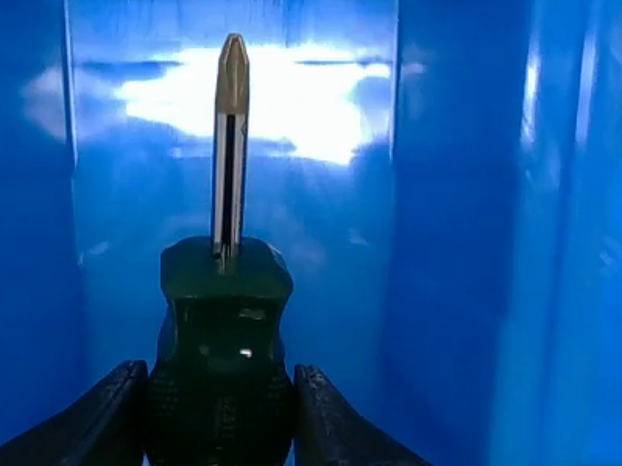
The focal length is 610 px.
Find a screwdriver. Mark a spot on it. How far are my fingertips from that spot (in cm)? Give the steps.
Where the fingertips would meet: pixel (220, 378), depth ≈ 14.9 cm
Screwdriver: pixel (220, 396), depth ≈ 12.5 cm
Ahead = object depth − fingertip depth = 12.5 − 14.9 = -2.4 cm
Right of the fingertips ≈ 0.1 cm
Down from the fingertips ≈ 0.1 cm
Total distance = √(ahead² + right² + down²) = √((-2.4)² + 0.1² + 0.1²) = 2.4 cm
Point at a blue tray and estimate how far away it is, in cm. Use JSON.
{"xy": [501, 167], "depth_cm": 14.6}
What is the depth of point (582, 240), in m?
0.139
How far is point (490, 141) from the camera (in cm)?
15.3
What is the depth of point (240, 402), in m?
0.126
